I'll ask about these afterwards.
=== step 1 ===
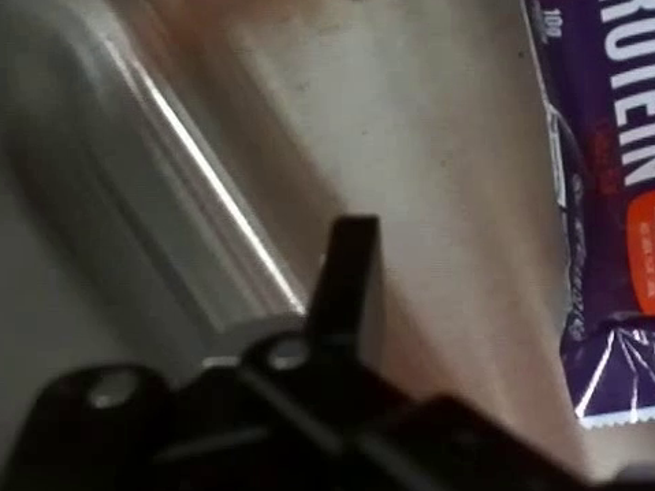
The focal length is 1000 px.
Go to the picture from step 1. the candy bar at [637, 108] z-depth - 0.213 metres
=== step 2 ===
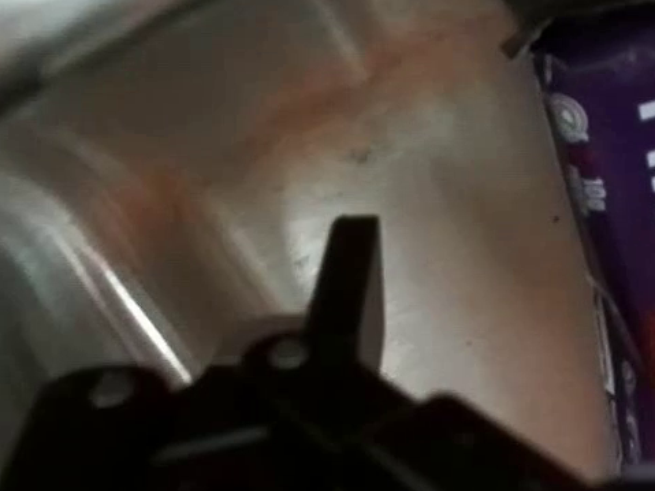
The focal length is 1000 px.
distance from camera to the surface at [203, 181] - 0.204 metres
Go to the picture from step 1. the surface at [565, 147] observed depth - 0.225 metres
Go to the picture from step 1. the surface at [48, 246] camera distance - 0.212 metres
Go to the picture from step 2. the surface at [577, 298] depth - 0.206 metres
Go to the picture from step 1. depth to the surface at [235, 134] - 0.238 metres
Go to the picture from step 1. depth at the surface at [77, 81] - 0.214 metres
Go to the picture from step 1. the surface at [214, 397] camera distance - 0.119 metres
